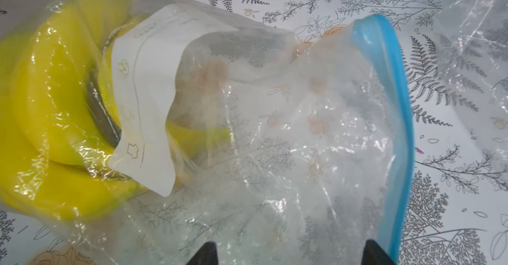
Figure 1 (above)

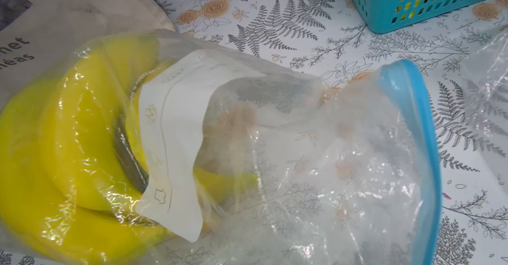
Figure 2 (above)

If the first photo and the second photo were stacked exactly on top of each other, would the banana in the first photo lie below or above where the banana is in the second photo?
above
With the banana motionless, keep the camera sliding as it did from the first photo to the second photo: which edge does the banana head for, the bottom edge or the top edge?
the bottom edge
